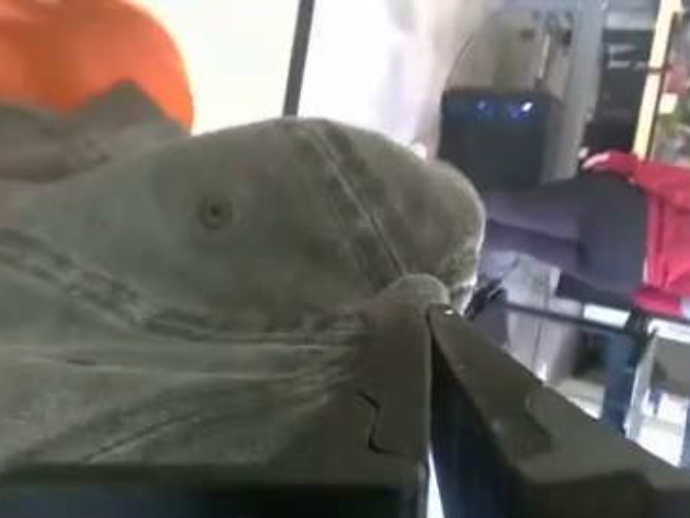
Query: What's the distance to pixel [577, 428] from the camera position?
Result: The camera is 0.06 m from pixel [577, 428].
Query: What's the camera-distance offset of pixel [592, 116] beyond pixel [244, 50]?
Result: 1.15 m, approximately.
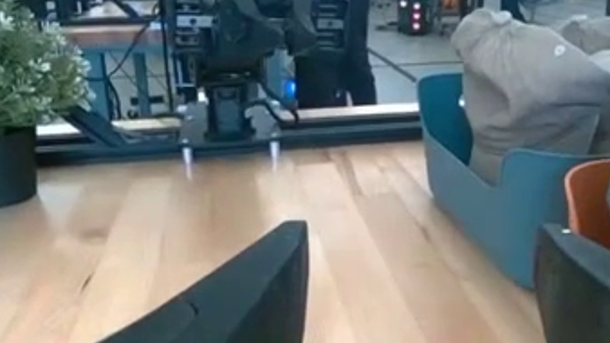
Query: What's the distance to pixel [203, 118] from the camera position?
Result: The camera is 0.80 m from pixel [203, 118].
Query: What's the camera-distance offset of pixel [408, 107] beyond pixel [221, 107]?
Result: 0.13 m, approximately.
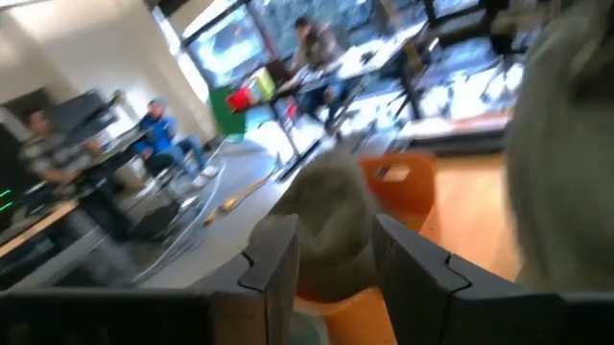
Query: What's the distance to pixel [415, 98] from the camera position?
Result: The camera is 2.23 m from pixel [415, 98].
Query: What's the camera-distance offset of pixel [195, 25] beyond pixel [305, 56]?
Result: 1.46 m, approximately.
